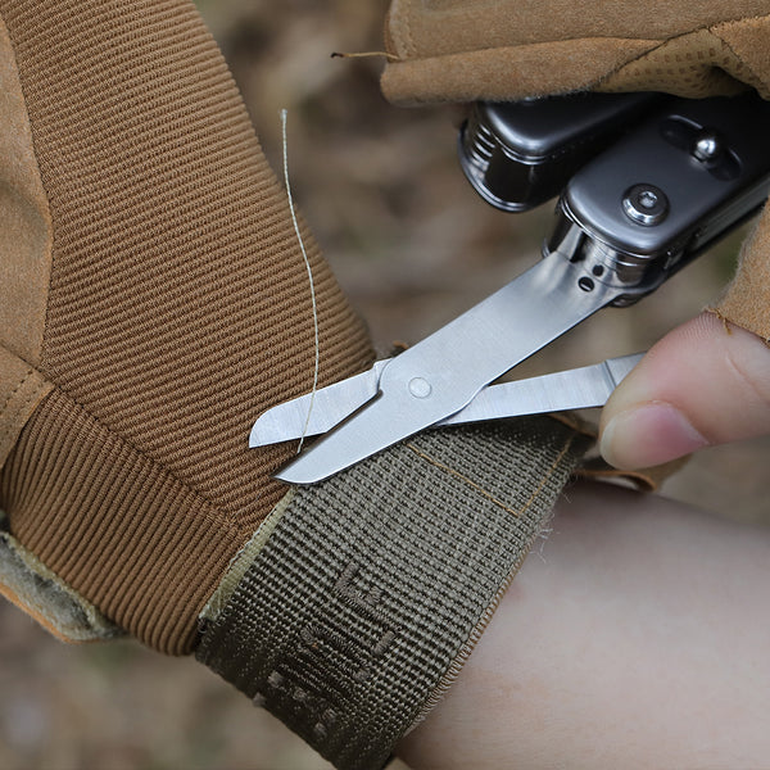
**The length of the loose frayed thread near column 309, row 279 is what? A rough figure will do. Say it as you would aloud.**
Five centimetres.

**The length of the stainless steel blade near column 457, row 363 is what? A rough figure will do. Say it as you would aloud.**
Five centimetres.

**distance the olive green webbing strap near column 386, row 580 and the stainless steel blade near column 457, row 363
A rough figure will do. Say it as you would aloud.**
Three centimetres.

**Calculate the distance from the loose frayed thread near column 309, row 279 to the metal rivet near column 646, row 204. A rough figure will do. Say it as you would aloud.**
Five centimetres.

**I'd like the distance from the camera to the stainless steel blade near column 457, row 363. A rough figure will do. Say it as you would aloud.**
Eighteen centimetres.

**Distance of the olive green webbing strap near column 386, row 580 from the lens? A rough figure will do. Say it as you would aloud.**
Eighteen centimetres.

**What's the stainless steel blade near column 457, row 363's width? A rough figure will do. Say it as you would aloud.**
One centimetre.

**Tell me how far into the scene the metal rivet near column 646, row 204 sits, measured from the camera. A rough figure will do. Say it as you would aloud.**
Nineteen centimetres.

